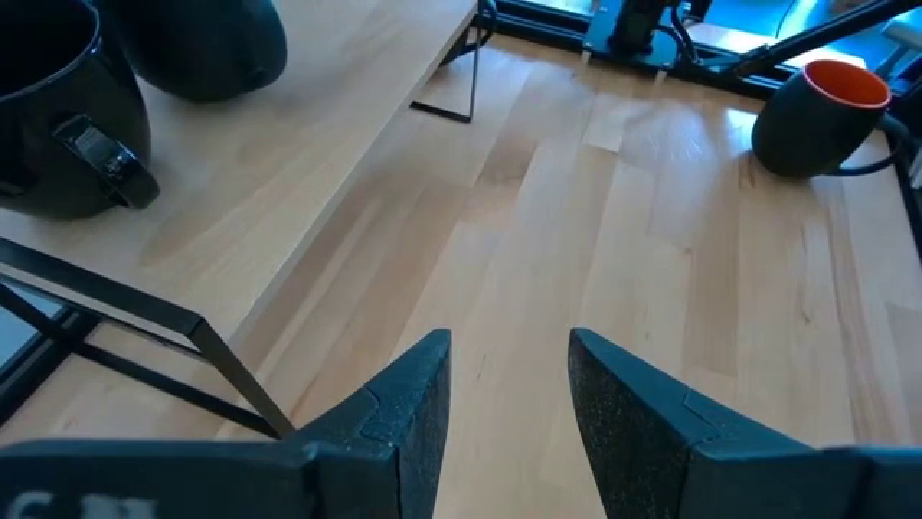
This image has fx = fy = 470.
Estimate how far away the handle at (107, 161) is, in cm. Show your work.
Physical size ~ 1.7 cm
Endpoints: (97, 171), (124, 145)
Size in the image = sqrt((124 - 97)**2 + (171 - 145)**2) = 37 px
Depth = focal length * physical size / size in the image = 470 * 1.7 / 37 = 21.6 cm
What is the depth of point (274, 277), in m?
0.26
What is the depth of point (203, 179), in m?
0.29
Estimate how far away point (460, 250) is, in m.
0.46
